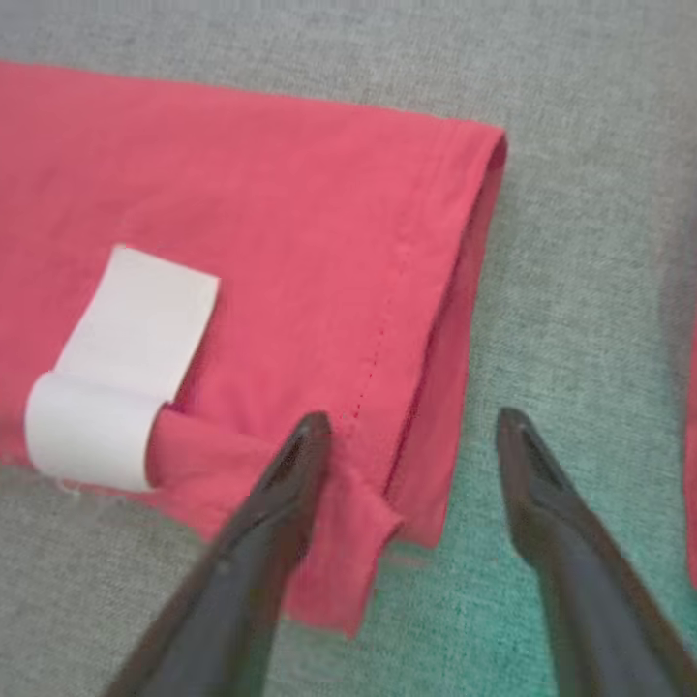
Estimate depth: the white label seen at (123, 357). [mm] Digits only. 117
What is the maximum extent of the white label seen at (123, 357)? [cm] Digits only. 5.9
